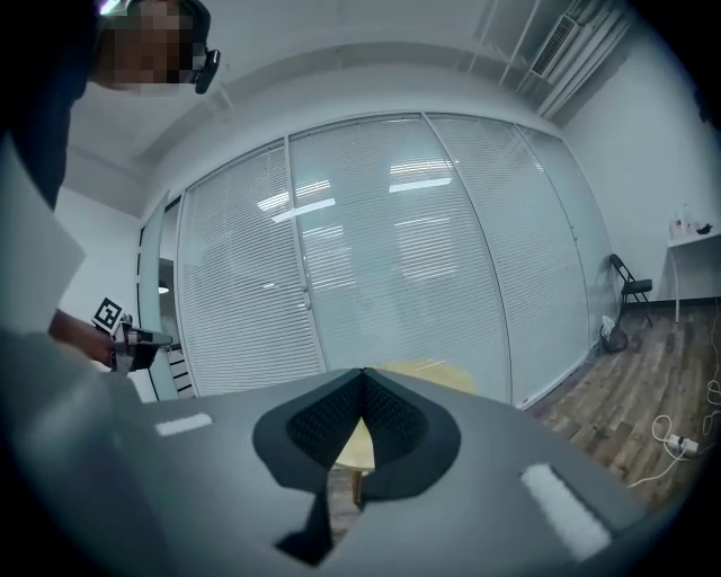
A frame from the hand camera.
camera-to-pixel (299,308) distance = 89.1 centimetres
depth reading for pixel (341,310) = 88.2 centimetres
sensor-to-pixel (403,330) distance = 85.8 centimetres
